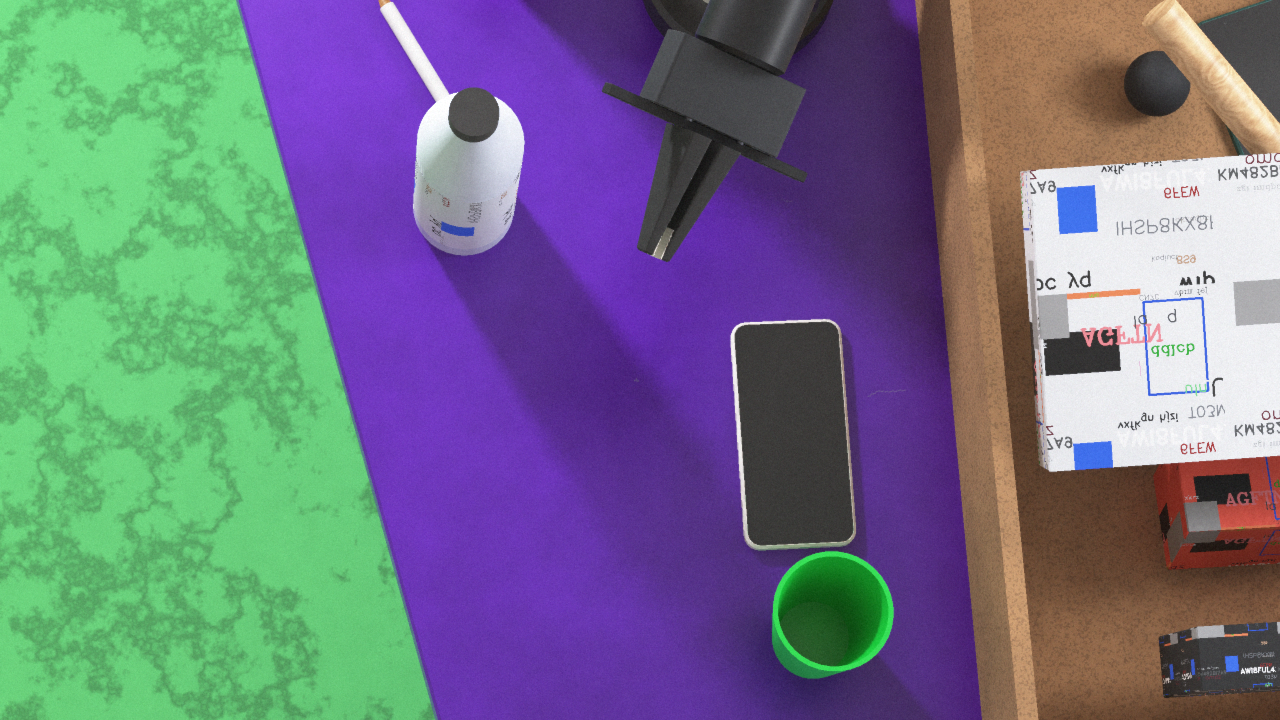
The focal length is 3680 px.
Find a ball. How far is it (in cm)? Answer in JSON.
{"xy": [1155, 84], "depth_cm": 237.0}
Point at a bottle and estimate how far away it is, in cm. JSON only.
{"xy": [467, 171], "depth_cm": 220.0}
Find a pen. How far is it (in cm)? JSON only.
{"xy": [413, 50], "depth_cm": 237.2}
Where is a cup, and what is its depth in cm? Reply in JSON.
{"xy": [830, 615], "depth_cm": 231.3}
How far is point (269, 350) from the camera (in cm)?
319.5
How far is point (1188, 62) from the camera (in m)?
2.207
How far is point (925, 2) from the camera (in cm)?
237.9
